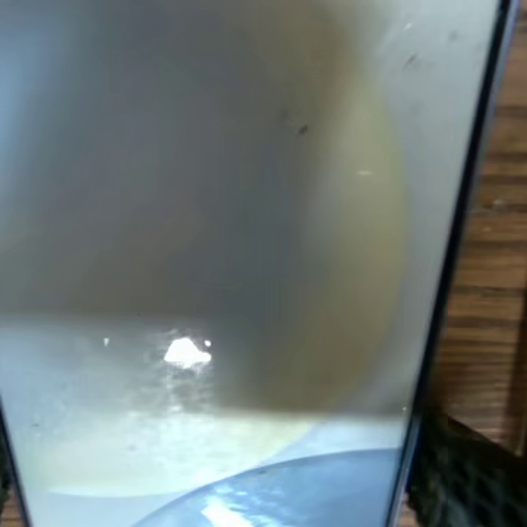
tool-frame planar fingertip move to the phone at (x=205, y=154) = left by 0mm, up by 57mm
